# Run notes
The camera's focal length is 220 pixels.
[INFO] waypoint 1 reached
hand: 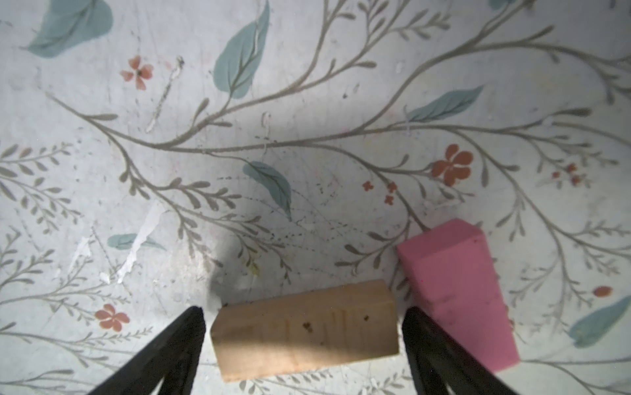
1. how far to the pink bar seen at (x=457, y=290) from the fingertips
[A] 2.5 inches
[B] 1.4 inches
[A]
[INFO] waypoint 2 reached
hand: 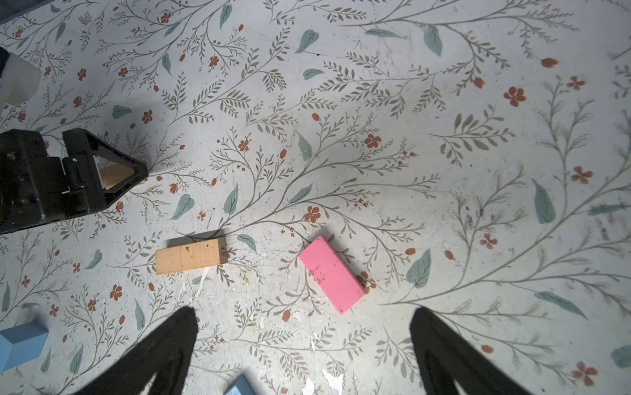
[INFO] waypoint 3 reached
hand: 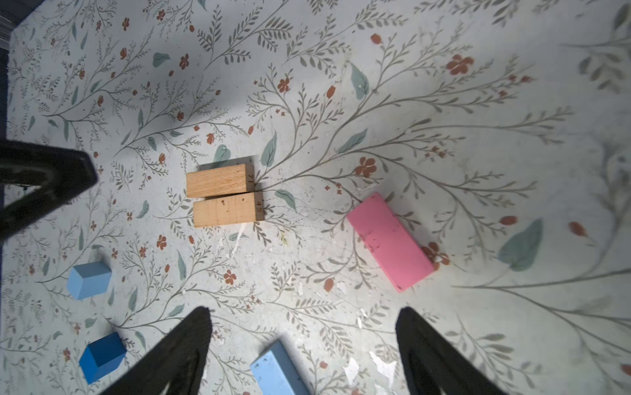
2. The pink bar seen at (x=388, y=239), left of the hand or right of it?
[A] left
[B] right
[B]
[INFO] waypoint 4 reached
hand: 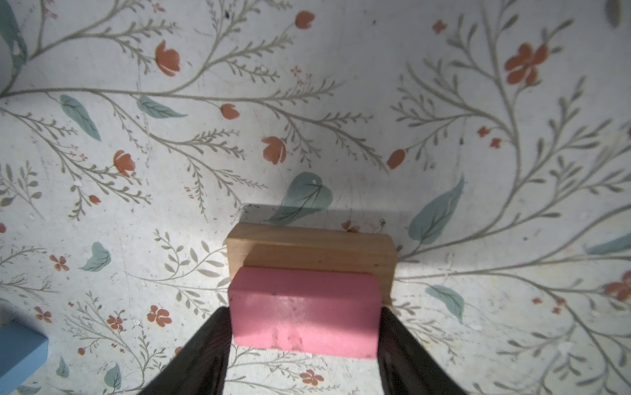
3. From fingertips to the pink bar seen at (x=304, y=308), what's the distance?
0.4 inches
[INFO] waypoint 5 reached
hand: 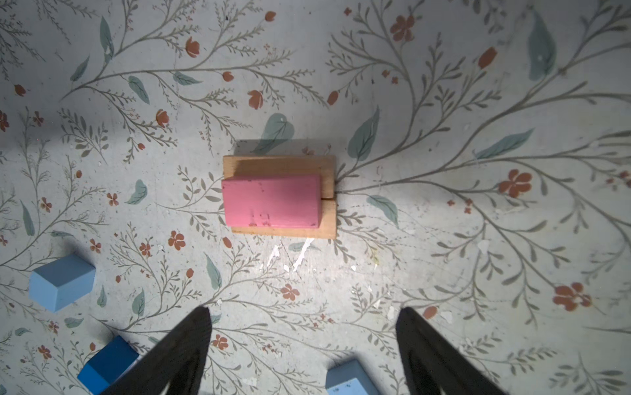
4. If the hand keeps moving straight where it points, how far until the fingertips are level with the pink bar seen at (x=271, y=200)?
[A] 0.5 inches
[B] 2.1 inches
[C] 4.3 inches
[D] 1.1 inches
[B]
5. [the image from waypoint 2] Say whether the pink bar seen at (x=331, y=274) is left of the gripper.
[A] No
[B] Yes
[A]
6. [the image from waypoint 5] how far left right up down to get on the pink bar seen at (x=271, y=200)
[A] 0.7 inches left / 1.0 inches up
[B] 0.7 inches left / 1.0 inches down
[A]
